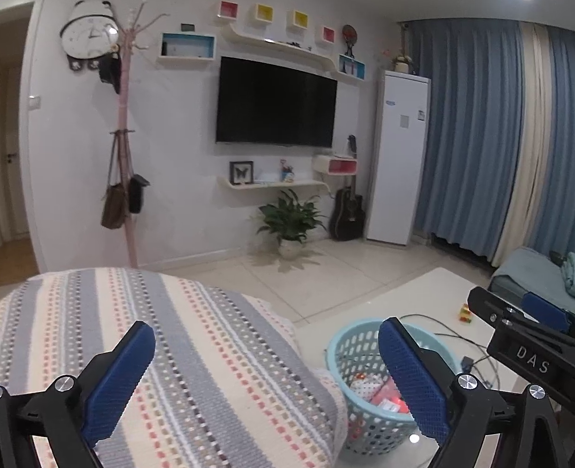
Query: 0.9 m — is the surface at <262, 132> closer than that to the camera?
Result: No
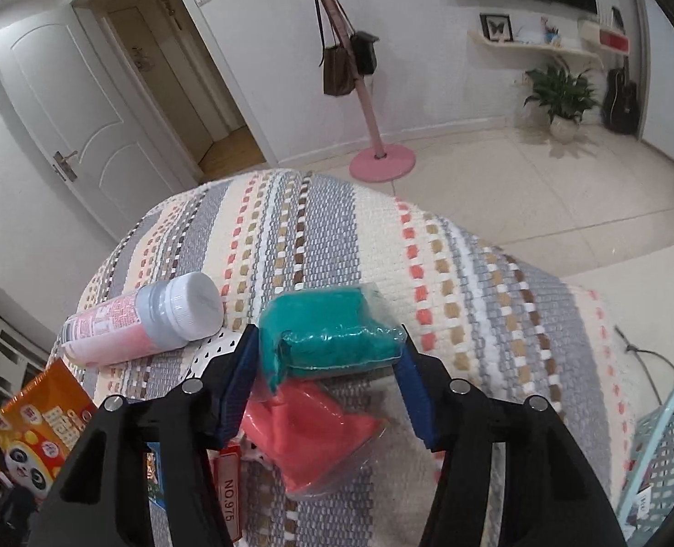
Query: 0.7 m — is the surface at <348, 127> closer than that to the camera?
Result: No
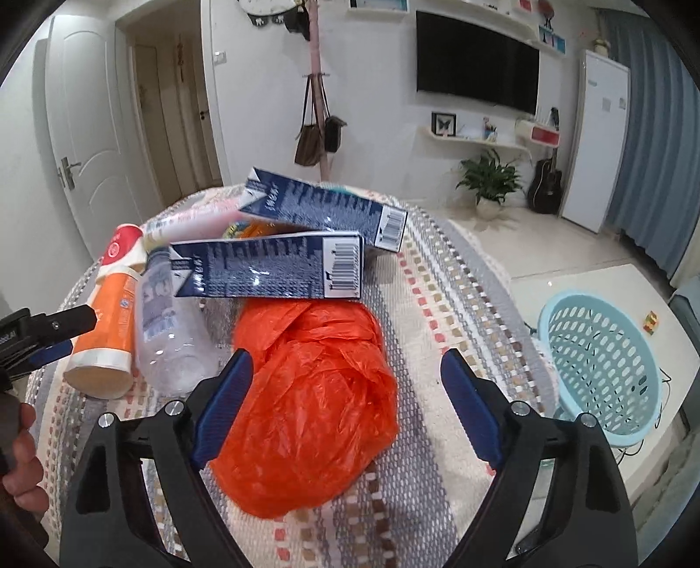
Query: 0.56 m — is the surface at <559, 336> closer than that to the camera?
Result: Yes
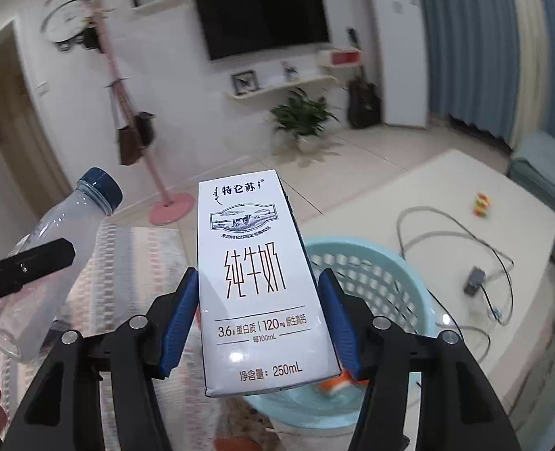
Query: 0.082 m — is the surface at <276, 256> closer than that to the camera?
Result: No
